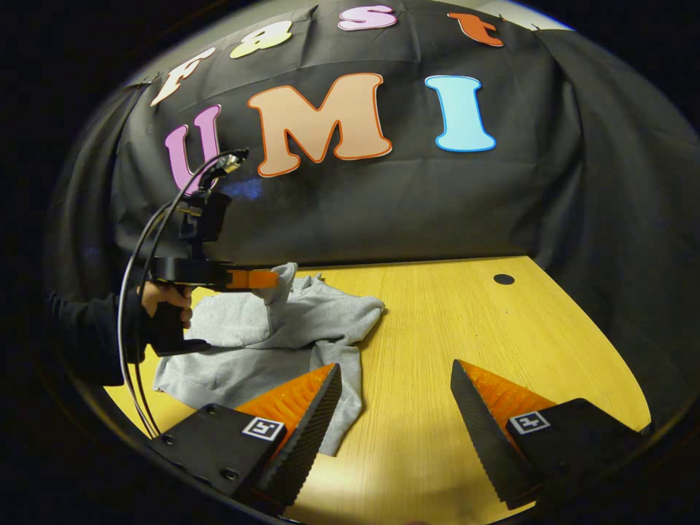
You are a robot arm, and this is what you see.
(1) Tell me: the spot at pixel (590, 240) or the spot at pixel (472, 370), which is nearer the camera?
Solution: spot at pixel (472, 370)
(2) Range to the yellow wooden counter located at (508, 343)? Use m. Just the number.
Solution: 0.32
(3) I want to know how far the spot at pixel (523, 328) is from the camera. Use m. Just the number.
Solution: 0.34
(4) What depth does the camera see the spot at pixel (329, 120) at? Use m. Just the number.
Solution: 0.52
